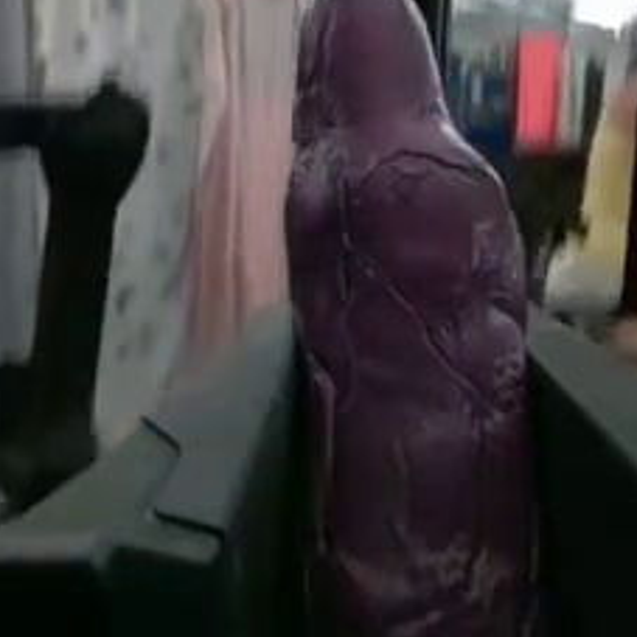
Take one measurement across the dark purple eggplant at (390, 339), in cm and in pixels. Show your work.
Physical span ≈ 2.3 cm
Opposite edges: (299, 345), (526, 332)
Apparent span = √((526 − 299)² + (345 − 332)²) = 227 px
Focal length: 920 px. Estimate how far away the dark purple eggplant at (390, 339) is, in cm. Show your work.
Distance = focal length × physical span / apparent span = 920 × 2.3 / 227 = 9.3 cm
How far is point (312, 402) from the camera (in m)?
0.09
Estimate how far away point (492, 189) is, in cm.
9.6
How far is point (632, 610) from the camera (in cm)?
6.7
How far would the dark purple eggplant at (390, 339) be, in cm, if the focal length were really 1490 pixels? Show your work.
Distance = focal length × physical span / apparent span = 1490 × 2.3 / 227 = 15.1 cm
